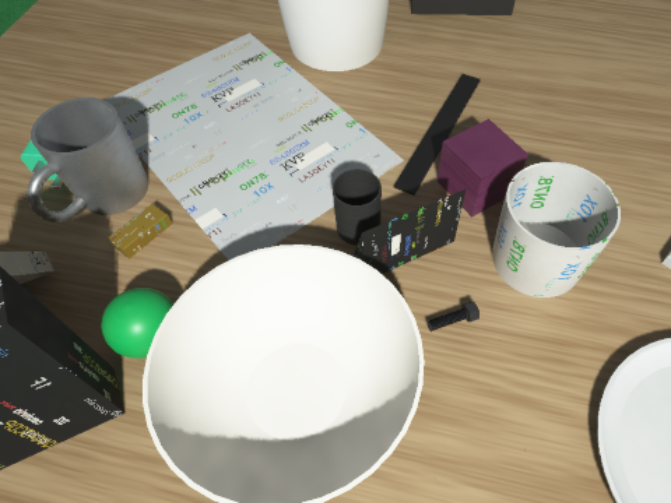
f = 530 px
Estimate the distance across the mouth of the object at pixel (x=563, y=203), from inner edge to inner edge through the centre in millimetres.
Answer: 87 millimeters.
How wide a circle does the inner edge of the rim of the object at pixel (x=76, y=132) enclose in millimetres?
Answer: 66 millimeters.
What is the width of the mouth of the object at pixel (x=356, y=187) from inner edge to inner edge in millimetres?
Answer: 41 millimeters.
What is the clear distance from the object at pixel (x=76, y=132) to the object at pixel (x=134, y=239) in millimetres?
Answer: 24 millimeters.
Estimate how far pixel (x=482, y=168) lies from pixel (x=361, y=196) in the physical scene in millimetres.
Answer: 117 millimeters.
